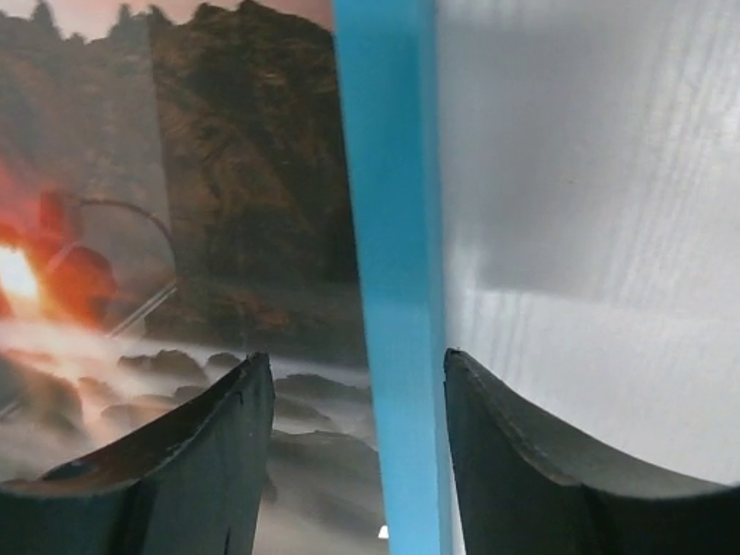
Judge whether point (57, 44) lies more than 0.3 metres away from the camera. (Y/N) N
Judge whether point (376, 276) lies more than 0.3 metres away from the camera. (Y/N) N
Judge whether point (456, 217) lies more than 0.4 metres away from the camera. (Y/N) N
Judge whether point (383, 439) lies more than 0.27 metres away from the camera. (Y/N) N
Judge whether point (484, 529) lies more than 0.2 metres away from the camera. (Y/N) N
